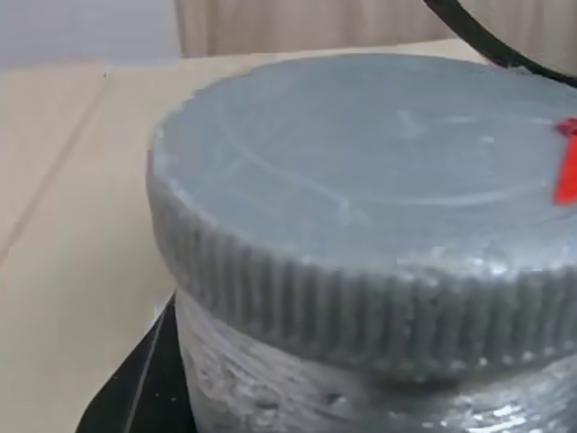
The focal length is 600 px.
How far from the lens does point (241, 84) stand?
0.071m

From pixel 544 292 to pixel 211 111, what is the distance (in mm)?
38

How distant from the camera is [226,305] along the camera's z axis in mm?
53

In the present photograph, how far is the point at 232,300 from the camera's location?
0.052 m

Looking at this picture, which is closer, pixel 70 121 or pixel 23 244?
pixel 23 244

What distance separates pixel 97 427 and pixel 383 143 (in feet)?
0.137

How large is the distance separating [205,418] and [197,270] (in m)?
0.017

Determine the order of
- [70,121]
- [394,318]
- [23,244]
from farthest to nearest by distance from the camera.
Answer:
[70,121], [23,244], [394,318]

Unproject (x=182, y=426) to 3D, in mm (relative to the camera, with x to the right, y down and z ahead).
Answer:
(-11, 22, 62)

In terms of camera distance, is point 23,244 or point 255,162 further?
point 23,244

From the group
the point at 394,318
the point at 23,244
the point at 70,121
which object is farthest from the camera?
the point at 70,121

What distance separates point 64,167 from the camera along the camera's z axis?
461 millimetres

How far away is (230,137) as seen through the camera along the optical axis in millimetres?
61

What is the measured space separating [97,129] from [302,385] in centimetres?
50.8

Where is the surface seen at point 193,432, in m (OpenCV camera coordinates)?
(-0.010, 0.023, 0.062)

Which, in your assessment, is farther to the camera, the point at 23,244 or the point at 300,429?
the point at 23,244

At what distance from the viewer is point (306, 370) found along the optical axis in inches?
2.07

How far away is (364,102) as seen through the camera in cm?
6.6

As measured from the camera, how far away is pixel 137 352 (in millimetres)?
72

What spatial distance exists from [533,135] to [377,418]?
0.106 ft

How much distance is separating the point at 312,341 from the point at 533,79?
45mm

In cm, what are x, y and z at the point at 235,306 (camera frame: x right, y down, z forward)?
(-0.5, 0.8, 5.2)

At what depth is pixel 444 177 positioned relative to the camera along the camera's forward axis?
5.6 cm
